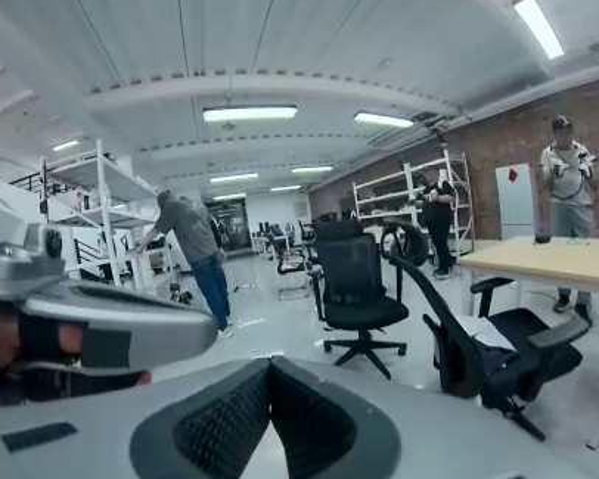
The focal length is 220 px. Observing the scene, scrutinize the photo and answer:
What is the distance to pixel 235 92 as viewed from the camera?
2.277 meters

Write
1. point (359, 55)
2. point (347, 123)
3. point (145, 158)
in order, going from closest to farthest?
point (359, 55)
point (145, 158)
point (347, 123)

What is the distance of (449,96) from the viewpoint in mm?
3230

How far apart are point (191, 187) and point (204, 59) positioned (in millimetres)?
3629

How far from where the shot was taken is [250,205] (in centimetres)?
544.2

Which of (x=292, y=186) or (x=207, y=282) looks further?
(x=292, y=186)

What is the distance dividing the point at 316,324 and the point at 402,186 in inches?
162.52

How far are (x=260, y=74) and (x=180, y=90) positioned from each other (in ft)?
3.089

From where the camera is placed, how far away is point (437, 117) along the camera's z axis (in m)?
3.794

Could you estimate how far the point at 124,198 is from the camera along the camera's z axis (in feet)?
8.330

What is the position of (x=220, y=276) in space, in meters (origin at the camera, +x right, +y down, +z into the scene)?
(-0.874, 0.410, 2.346)

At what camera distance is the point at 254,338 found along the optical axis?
2.062m

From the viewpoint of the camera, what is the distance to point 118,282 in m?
1.408

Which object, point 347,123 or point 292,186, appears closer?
point 347,123

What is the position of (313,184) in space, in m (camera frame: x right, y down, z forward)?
(0.379, -1.431, 5.796)

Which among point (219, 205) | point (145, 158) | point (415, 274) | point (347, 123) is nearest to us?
point (415, 274)

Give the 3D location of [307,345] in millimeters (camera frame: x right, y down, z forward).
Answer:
(87, 934, 1844)

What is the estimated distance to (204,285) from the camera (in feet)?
7.051

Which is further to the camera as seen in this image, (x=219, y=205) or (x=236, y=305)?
(x=219, y=205)

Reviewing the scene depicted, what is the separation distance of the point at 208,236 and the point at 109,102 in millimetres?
1945

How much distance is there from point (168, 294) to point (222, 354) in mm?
1264

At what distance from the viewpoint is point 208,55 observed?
1809 mm

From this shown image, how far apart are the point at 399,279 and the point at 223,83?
2.629 metres
